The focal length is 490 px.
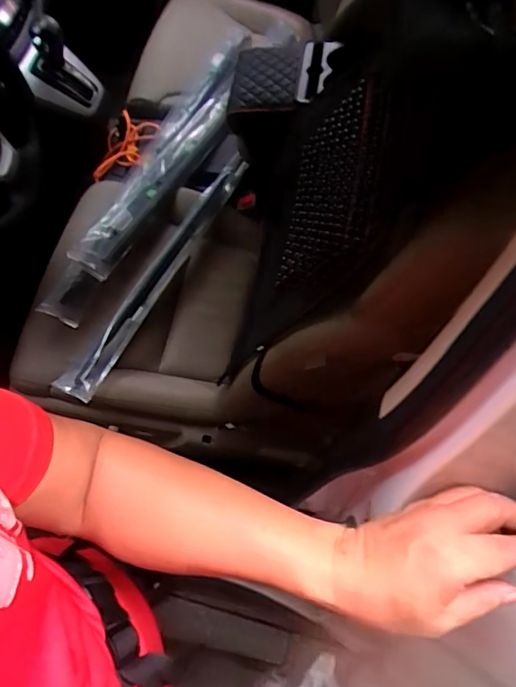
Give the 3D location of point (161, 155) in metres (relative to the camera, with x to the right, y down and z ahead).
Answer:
(-0.201, -0.393, 1.032)

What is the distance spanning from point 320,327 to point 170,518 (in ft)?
0.847

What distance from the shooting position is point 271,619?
1295 mm

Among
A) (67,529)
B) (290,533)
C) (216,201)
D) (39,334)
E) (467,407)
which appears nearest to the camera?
(467,407)

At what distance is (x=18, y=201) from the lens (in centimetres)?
69.6

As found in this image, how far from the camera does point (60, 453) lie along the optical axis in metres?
0.374

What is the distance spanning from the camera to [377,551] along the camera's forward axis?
0.333 m

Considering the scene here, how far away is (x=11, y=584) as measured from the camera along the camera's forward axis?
274mm

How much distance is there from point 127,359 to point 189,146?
1.531 feet

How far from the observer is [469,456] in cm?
35.5

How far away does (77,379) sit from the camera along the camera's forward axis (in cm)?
83.0

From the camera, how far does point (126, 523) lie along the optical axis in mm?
379

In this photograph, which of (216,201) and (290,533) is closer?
(290,533)

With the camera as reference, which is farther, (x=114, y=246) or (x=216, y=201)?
(x=216, y=201)

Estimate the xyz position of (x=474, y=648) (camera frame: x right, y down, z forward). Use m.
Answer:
(0.184, 0.260, 0.420)

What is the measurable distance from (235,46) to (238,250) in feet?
1.750

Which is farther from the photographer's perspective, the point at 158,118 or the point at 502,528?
the point at 158,118

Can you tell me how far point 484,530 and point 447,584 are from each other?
0.047m

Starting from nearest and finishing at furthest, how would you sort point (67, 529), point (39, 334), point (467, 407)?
point (467, 407), point (67, 529), point (39, 334)

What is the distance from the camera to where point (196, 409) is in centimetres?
84.3

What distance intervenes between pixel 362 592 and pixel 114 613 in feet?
0.803

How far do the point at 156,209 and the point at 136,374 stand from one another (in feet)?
1.092

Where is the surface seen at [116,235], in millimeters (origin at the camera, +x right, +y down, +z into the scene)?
(-261, -200, 910)
